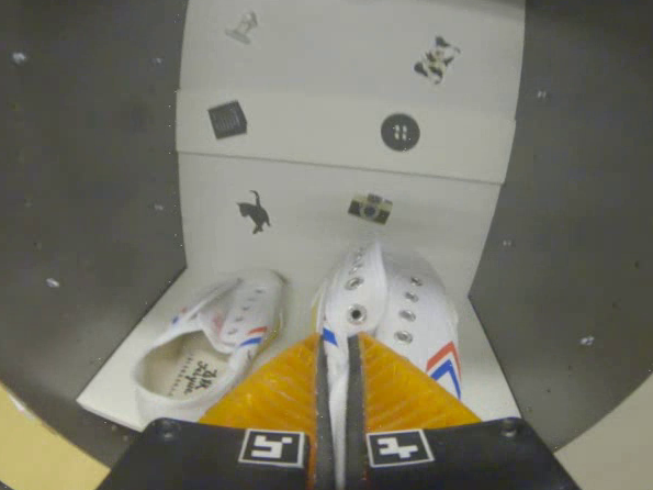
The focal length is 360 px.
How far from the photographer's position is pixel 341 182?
0.36 metres

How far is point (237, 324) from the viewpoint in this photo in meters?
0.27

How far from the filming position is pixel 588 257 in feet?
0.61

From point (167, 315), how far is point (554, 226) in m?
0.37

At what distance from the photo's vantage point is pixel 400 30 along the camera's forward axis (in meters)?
0.28

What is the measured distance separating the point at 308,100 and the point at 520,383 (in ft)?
1.14

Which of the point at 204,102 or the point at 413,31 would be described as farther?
the point at 204,102

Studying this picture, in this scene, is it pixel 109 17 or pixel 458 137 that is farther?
pixel 458 137

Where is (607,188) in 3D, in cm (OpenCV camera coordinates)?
(17.0, -3.3, 16.7)

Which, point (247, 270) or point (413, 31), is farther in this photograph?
point (247, 270)

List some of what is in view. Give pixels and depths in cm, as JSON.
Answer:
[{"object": "shoe cabinet", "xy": [608, 179], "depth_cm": 16.5}]

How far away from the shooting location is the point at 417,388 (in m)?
0.11

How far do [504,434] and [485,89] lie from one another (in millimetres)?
340

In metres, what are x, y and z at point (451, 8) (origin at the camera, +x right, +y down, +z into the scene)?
(0.122, -0.258, 0.259)

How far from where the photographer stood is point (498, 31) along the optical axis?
26.4 centimetres

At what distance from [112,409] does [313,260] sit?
0.28 m

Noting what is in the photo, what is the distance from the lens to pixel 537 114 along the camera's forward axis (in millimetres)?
257

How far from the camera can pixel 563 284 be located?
0.696ft
